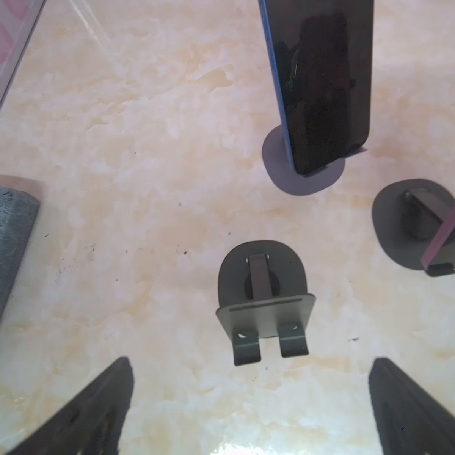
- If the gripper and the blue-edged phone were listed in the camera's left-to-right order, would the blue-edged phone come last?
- yes
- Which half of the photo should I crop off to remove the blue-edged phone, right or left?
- right
